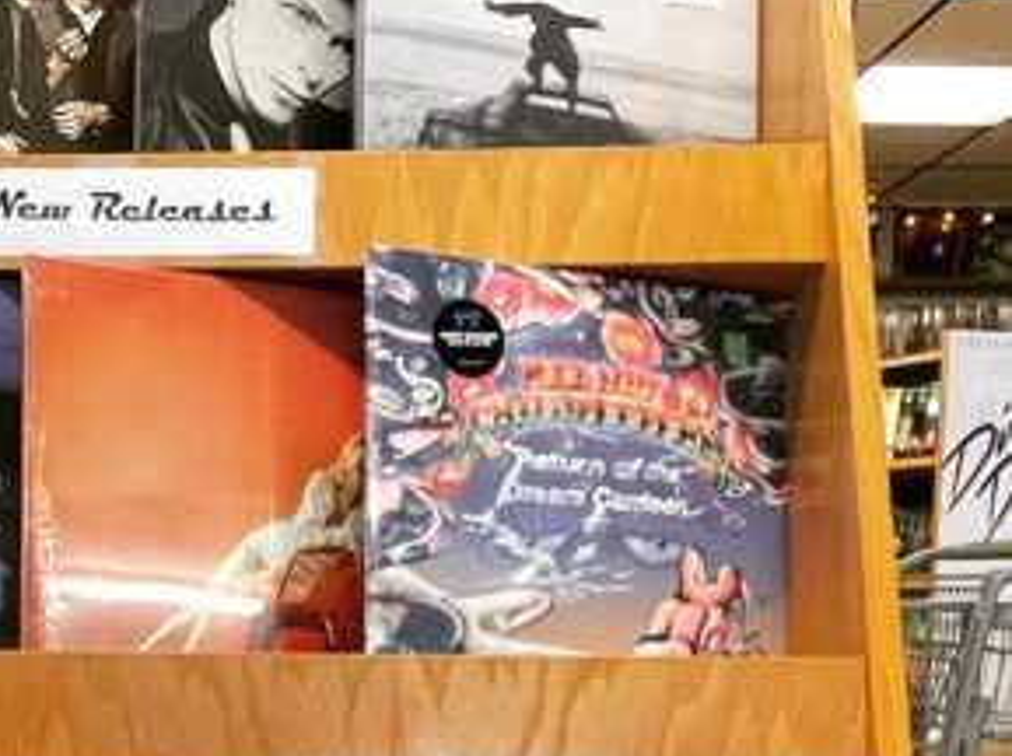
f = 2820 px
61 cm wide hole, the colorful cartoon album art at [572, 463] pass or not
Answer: Yes
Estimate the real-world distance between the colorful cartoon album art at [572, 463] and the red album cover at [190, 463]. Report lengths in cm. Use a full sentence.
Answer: The direct distance between the colorful cartoon album art at [572, 463] and the red album cover at [190, 463] works out to 29 cm.
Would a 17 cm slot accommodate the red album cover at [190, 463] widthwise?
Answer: No
